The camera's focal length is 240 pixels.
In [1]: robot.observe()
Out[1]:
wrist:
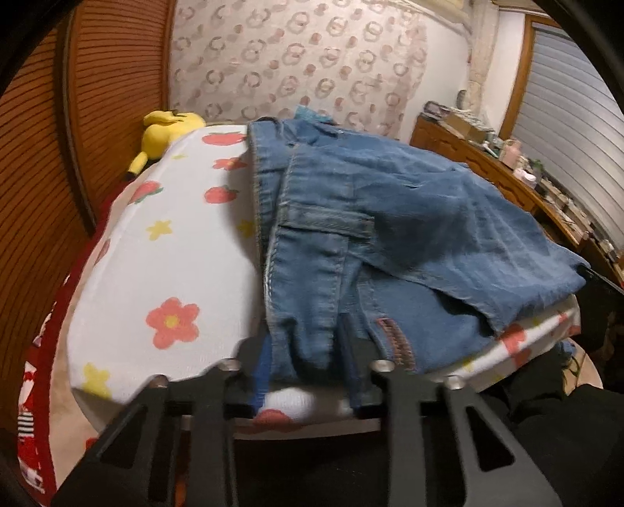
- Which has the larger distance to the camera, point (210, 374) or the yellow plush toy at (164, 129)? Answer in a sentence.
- Depth comparison of point (210, 374) and the yellow plush toy at (164, 129): the farther is the yellow plush toy at (164, 129).
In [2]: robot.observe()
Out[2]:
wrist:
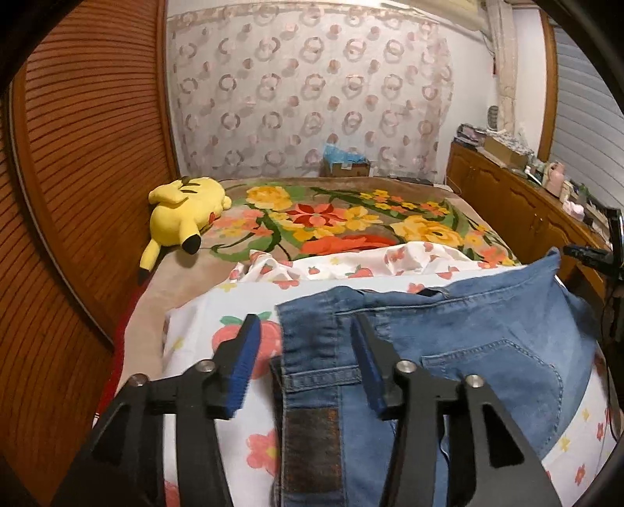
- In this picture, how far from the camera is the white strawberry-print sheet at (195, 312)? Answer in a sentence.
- The estimated depth of the white strawberry-print sheet at (195, 312) from the camera is 0.23 m.
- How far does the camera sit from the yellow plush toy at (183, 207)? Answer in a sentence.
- Relative to the camera, the yellow plush toy at (183, 207) sits at a depth of 0.62 m.
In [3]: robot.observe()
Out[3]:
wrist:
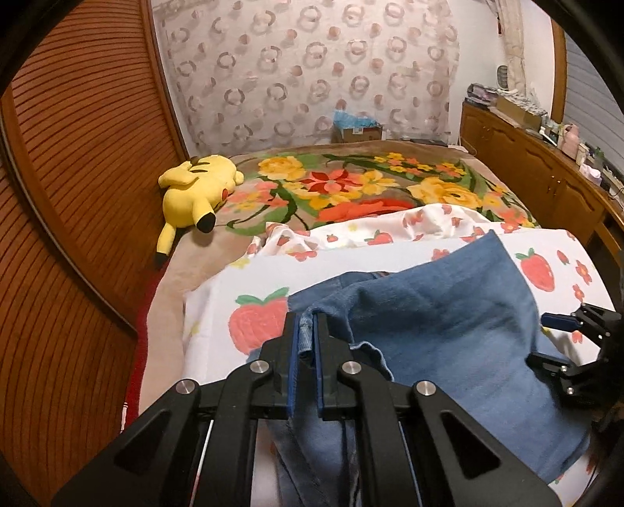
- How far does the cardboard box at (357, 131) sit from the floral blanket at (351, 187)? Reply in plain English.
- Straight-line distance, the floral blanket at (351, 187) to the cardboard box at (357, 131): 0.82 m.
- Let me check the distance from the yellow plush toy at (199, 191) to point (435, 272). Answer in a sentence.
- The estimated distance from point (435, 272) to the yellow plush toy at (199, 191) is 0.64 m.
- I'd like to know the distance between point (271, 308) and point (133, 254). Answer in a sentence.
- In the real scene, point (271, 308) and point (133, 254) are separated by 0.52 m, point to point.
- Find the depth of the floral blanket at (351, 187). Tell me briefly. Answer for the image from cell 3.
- The depth of the floral blanket at (351, 187) is 0.79 m.
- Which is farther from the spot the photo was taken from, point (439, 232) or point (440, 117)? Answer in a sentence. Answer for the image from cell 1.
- In terms of distance to the camera, between point (439, 232) and point (440, 117) the larger belongs to point (440, 117).
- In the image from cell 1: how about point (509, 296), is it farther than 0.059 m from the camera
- yep
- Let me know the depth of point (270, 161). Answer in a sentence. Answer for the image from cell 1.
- From the look of it, point (270, 161) is 0.16 m from the camera.
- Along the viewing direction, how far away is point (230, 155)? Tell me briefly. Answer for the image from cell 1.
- Along the camera's viewing axis, point (230, 155) is 0.26 m out.
